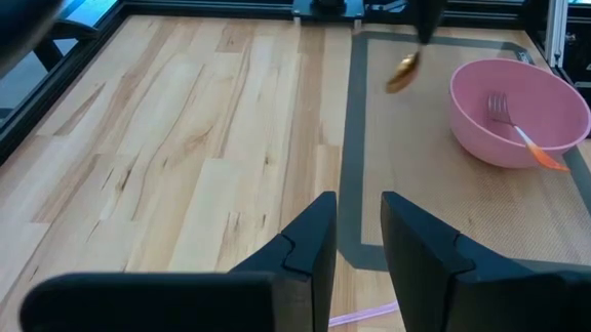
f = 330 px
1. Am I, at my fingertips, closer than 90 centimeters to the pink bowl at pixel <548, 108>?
yep
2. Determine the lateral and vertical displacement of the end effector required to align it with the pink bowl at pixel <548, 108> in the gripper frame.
The in-plane displacement from the gripper axis to the pink bowl at pixel <548, 108> amounts to 0.26 meters to the right and 0.03 meters down.
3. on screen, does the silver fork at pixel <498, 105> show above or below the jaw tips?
In the camera image, the silver fork at pixel <498, 105> is above the jaw tips.
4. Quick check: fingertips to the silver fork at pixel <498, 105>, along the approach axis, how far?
Something like 0.33 meters.
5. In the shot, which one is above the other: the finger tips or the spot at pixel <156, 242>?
The finger tips appear above the spot at pixel <156, 242> in the shot.
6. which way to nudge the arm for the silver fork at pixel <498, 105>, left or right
Looks like right.
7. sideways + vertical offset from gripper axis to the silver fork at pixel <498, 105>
It's 0.21 meters to the right and 0.04 meters down in the gripper's frame.
